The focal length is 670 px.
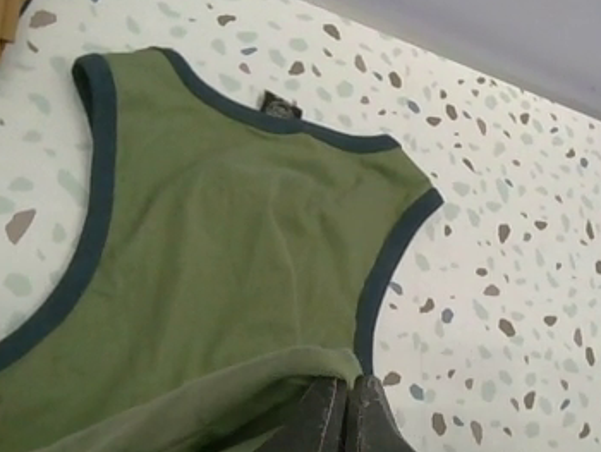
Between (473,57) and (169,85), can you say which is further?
(473,57)

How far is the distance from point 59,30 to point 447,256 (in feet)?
1.21

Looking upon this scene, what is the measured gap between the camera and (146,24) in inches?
22.56

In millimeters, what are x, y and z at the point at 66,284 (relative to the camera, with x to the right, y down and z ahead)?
(-151, 39, 456)

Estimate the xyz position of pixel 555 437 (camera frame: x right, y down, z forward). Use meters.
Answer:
(0.238, 0.197, 0.589)

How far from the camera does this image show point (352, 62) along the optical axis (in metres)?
0.66

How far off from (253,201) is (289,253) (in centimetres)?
5.0

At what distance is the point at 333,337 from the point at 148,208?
0.17m

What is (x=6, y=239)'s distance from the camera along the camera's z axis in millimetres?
458

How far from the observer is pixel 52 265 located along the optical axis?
0.46 m

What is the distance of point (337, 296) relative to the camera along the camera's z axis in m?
0.55

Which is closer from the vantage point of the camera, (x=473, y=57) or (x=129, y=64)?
(x=129, y=64)

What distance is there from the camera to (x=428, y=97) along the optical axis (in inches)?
27.16

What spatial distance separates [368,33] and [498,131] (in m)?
0.18

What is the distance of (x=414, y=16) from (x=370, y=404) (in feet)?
2.15

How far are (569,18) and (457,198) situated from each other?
249 mm

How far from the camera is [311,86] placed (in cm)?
62.5

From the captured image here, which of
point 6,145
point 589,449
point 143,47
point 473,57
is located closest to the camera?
point 6,145

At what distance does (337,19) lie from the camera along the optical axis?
26.55 inches

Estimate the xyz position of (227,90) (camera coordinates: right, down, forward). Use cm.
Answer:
(-5.9, -11.2, 58.2)

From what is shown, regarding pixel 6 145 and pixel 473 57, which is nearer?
pixel 6 145

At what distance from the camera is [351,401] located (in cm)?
12.0

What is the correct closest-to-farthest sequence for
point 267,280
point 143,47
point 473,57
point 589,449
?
point 267,280 < point 143,47 < point 589,449 < point 473,57
